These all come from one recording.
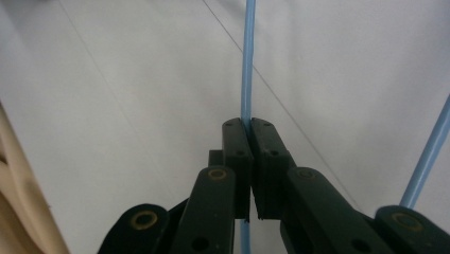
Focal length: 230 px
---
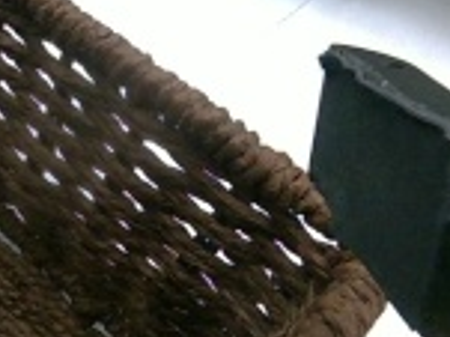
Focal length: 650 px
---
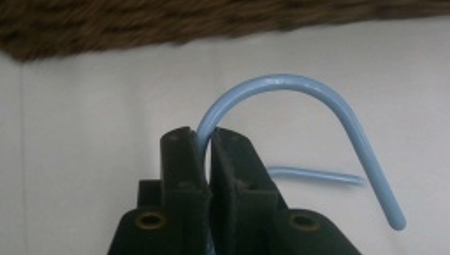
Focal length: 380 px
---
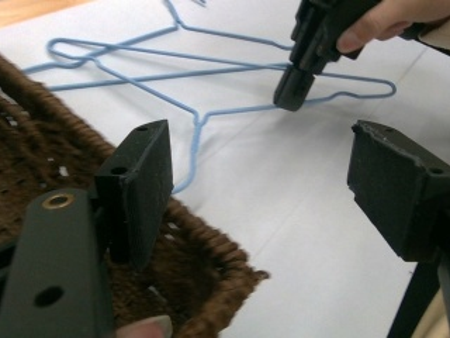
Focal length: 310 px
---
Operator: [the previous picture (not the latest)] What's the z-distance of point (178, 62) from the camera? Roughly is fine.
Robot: approx. 18 cm
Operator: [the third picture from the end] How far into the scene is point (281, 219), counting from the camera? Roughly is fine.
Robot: approx. 14 cm
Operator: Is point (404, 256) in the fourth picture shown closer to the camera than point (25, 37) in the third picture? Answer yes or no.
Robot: yes
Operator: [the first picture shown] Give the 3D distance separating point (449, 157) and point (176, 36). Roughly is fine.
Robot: approx. 16 cm
